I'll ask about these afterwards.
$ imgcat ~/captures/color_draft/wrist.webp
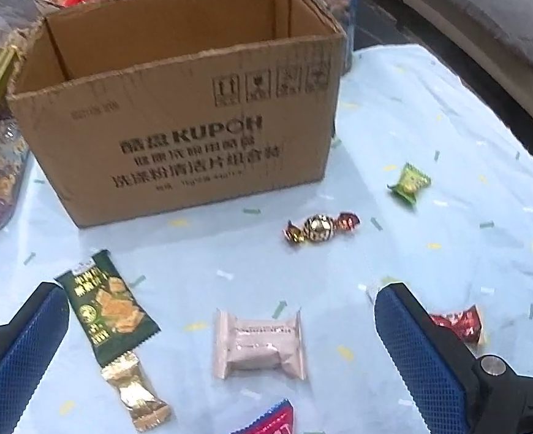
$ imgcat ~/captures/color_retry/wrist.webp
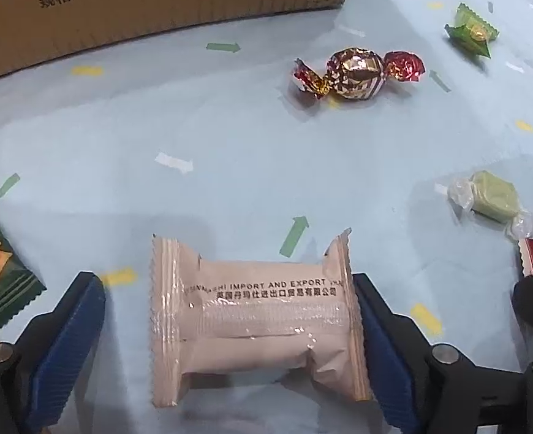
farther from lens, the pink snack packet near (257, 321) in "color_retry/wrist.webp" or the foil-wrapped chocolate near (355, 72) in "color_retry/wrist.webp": The foil-wrapped chocolate.
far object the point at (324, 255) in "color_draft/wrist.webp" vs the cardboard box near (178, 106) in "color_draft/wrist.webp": The point at (324, 255) in "color_draft/wrist.webp".
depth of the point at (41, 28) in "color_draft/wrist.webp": 26.1 centimetres.
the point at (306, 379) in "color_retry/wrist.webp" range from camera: 11.4 centimetres.
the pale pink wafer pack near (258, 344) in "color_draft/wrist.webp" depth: 23.4 centimetres.
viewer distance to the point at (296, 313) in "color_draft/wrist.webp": 25.6 centimetres.
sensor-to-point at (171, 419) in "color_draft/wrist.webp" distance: 22.4 centimetres.
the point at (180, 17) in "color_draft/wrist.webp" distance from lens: 31.4 centimetres.
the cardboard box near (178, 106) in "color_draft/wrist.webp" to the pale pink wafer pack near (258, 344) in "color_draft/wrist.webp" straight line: 16.3 centimetres.
